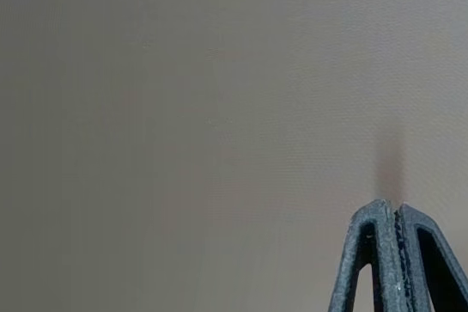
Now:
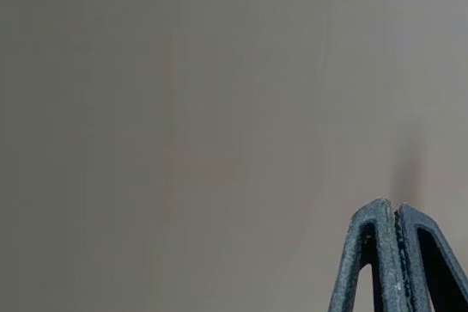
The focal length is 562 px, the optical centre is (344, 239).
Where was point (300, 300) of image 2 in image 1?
[293, 302]
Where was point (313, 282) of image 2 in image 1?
[305, 284]
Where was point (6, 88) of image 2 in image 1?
out of view
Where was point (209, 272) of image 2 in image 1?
[201, 279]
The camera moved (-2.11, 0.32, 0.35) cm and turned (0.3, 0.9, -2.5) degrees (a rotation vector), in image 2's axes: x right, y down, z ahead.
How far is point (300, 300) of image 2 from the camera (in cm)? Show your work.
Same point in image 1: (293, 302)
Lens distortion: small
Without the rotation = (293, 302) rotated by (-0.3, -0.9, 2.5) degrees = (281, 303)
Disparity in x = 281 - 300 = -19 px
Pixels from centre = 281 - 344 = -63 px
Depth = (focal length * move right - pixels from centre * move ahead) / disparity = (562 * (-2.11) - (-63) * 0.35) / (-19) = (-1185.82 - (-22.05)) / (-19) = -1163.77 / (-19) = 61.3 cm
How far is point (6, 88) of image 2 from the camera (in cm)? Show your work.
Same point in image 1: out of view, so can't triangulate
Depth by eye ≈ 40.9 cm
